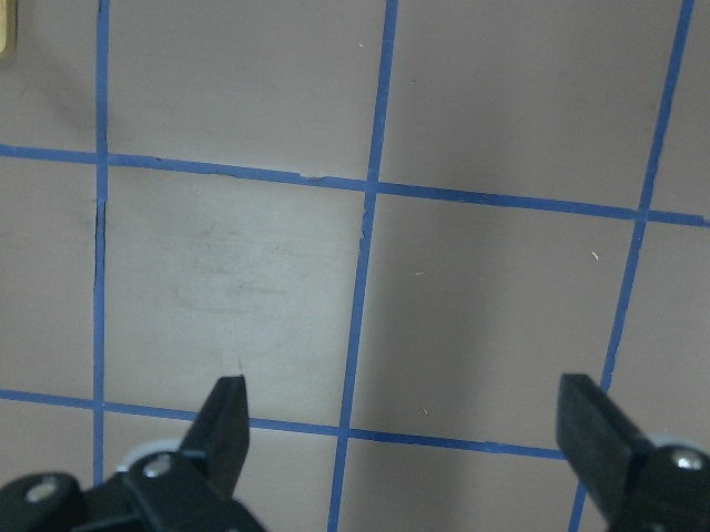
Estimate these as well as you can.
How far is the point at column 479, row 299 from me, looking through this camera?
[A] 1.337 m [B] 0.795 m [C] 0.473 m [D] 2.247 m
C
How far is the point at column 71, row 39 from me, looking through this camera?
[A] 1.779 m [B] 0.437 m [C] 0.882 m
B
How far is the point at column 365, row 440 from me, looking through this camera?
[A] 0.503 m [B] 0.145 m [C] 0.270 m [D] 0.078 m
A
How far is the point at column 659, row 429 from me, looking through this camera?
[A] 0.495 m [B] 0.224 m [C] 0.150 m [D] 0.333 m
A
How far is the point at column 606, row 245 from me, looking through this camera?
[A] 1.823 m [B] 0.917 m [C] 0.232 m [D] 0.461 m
D
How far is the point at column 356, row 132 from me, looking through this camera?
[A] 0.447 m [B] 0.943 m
A
